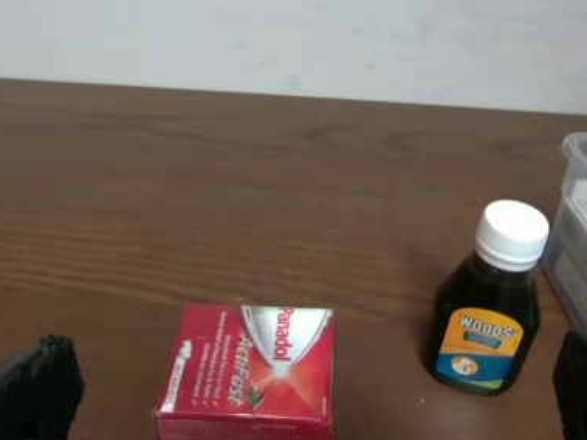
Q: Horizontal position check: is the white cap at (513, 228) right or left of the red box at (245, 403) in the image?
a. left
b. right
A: b
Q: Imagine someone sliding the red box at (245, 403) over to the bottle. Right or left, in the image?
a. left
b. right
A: b
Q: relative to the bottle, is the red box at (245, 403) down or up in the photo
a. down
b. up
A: a
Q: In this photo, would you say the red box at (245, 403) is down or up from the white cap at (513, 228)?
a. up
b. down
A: b
